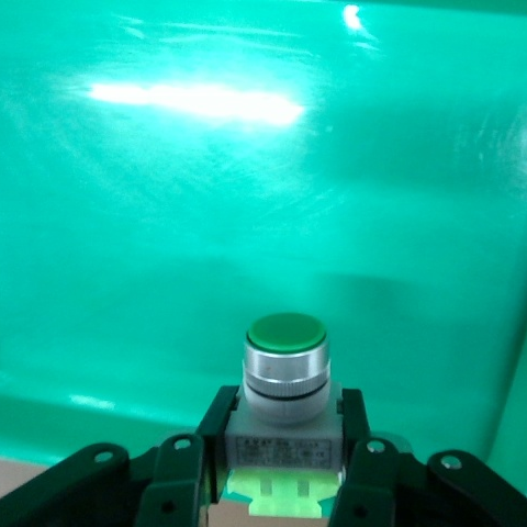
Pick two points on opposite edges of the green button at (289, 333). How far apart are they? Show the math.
Real size ≈ 2.4 cm
Opposite edges: (248, 333), (325, 333)
Apparent size = 325 − 248 = 77 px
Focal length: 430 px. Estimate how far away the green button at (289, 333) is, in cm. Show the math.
Depth = focal length × real size ÷ apparent size = 430 × 2.4 ÷ 77 = 13.4 cm
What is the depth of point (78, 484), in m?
0.10
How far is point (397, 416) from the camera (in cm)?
21.8
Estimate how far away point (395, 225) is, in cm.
18.6
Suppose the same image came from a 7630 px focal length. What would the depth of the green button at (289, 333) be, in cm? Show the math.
Depth = focal length × real size ÷ apparent size = 7630 × 2.4 ÷ 77 = 237.8 cm
